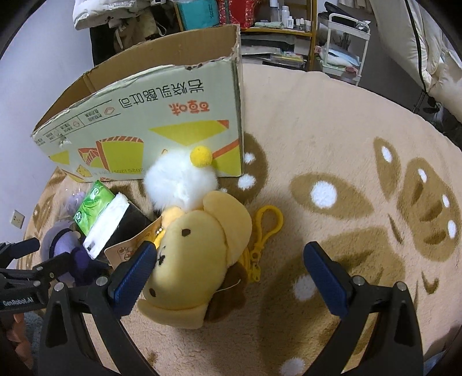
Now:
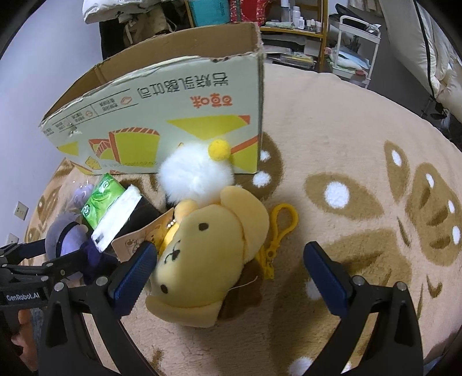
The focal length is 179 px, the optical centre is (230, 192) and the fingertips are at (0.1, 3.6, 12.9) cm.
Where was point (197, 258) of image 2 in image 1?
[182, 262]
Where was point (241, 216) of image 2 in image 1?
[222, 221]
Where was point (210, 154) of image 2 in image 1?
[192, 161]
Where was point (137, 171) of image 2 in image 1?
[126, 178]
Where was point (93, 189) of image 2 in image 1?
[84, 196]
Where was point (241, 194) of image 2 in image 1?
[223, 199]
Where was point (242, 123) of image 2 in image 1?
[222, 128]
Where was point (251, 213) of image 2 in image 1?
[233, 218]
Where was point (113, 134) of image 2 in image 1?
[100, 143]
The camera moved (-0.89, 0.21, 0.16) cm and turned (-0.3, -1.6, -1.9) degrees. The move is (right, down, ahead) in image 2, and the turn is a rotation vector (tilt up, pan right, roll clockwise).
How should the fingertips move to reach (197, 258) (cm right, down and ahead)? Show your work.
Match in image 1: (182, 262)
Lens distortion: too large to triangulate
Depth by eye ≈ 9.4 cm
Right of the camera ≈ -1.8 cm
Down from the camera ≈ 3.7 cm
Offset = (right, down, depth) - fingertips = (-1.8, 3.7, 9.4) - (0.1, 3.6, 12.9) = (-1.9, 0.1, -3.5) cm
Would closing now pinch that exact spot? maybe
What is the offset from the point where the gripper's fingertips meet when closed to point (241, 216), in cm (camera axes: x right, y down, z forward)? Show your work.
Match in image 1: (222, 221)
Lens distortion: small
With the camera's turn undone = (222, 221) rotated by (0.3, 1.6, 1.9) degrees = (226, 220)
Disparity in x = 226 - 241 = -15 px
Pixels from centre = 226 - 230 = -4 px
Depth = (focal length * move right - pixels from centre * move ahead) / disparity = (179 * (-0.89) - (-4) * 0.16) / (-15) = (-159.31 - (-0.64)) / (-15) = -158.67 / (-15) = 10.6 cm
Right of the camera = (x - centre x) * depth / focal length = (241 - 230) * 10.6 / 179 = 0.7 cm
Down from the camera = (y - centre y) * depth / focal length = (216 - 192) * 10.6 / 179 = 1.4 cm
Offset = (right, down, depth) - fingertips = (0.7, 1.4, 10.6) - (0.1, 3.6, 12.9) = (0.6, -2.2, -2.3) cm
Would closing now pinch that exact spot? no
